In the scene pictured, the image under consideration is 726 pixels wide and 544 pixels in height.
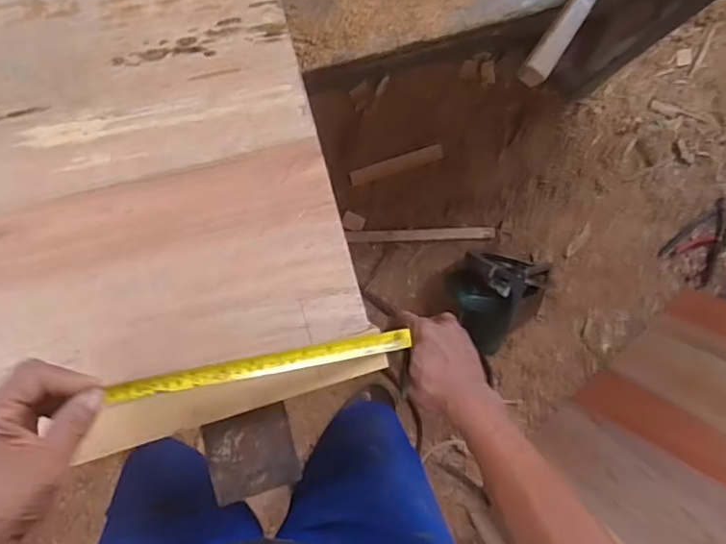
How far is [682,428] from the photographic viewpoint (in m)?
1.138

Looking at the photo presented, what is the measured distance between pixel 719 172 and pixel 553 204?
381 millimetres

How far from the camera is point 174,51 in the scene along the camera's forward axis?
524mm

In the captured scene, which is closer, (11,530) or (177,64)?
(11,530)

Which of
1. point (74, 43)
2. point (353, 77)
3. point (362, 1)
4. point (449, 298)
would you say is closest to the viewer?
point (74, 43)

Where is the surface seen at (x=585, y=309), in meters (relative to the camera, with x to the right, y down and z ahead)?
(0.503, 0.081, 1.288)

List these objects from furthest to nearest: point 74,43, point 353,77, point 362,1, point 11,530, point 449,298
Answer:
1. point 449,298
2. point 353,77
3. point 362,1
4. point 74,43
5. point 11,530

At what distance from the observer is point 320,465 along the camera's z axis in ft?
2.570

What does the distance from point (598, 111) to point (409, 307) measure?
60.7 centimetres

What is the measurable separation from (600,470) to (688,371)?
0.920 feet

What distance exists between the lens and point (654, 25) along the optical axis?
0.892 meters

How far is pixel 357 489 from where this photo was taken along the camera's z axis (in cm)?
68.0

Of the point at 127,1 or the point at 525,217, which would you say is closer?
the point at 127,1

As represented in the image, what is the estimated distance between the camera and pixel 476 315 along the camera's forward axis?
3.732 ft

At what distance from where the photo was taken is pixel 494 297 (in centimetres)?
114.7

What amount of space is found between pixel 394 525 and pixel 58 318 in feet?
1.294

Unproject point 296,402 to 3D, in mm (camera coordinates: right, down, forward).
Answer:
(-141, 271, 1197)

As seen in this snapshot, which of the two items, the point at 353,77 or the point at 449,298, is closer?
the point at 353,77

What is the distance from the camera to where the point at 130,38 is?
515 mm

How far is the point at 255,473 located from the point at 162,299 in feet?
0.626

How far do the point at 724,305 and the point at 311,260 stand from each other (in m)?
1.167

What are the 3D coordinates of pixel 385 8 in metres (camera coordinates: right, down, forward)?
(0.025, -0.296, 0.602)

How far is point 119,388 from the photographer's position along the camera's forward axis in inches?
17.03
